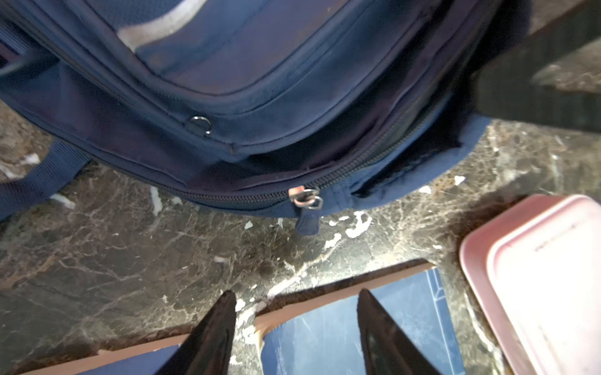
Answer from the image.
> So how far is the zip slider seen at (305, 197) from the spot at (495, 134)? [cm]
17.2 centimeters
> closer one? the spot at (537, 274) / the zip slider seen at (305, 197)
the zip slider seen at (305, 197)
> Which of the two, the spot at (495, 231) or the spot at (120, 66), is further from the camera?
the spot at (495, 231)
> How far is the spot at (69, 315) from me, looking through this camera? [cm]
13.8 centimeters
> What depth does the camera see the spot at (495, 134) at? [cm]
16.5 centimeters
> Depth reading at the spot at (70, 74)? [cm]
12.0 centimeters
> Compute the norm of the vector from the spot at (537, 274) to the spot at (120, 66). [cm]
26.1 centimeters
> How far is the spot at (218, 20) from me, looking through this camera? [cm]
10.1 centimeters
